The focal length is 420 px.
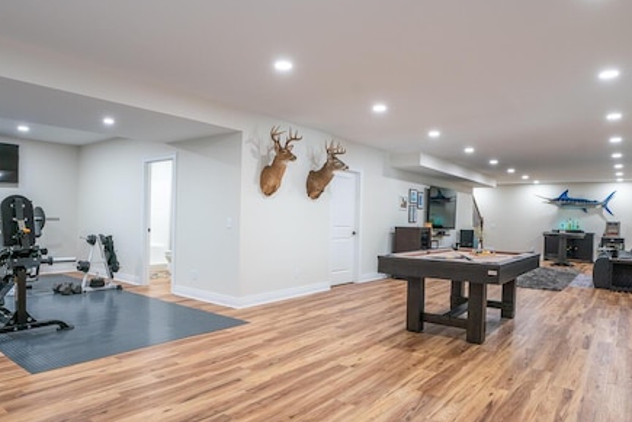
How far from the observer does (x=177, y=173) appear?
6259mm

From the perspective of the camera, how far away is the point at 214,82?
4.22 meters

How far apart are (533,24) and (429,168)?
20.2 feet

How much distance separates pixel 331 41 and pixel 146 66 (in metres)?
1.76

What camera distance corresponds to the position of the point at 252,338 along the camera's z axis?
409cm

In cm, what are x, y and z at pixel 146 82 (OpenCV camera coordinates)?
(-175, -131, 422)

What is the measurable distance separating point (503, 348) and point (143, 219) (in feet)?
18.8

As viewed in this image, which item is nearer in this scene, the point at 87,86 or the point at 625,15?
the point at 625,15

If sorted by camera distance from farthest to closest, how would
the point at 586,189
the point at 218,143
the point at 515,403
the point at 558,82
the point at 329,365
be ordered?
the point at 586,189 > the point at 218,143 > the point at 558,82 > the point at 329,365 > the point at 515,403

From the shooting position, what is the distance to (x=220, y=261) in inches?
220

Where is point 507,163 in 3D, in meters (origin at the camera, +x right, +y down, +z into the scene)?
(4.55, -1.12, 10.35)

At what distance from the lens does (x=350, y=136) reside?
7.01 meters

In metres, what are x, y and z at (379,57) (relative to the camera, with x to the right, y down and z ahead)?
(0.53, -1.29, 3.60)

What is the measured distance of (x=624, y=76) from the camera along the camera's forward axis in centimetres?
406

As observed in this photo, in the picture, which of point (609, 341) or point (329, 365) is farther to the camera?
point (609, 341)

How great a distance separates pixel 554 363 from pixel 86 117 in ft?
17.4

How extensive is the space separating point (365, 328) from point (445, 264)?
1.13 meters

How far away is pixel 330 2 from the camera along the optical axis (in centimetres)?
268

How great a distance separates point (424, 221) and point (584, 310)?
492 cm

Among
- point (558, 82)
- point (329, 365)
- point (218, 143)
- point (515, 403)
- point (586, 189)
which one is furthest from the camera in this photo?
point (586, 189)

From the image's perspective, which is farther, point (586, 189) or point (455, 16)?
point (586, 189)

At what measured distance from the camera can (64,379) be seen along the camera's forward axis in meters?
2.91

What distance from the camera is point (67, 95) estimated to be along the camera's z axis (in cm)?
376
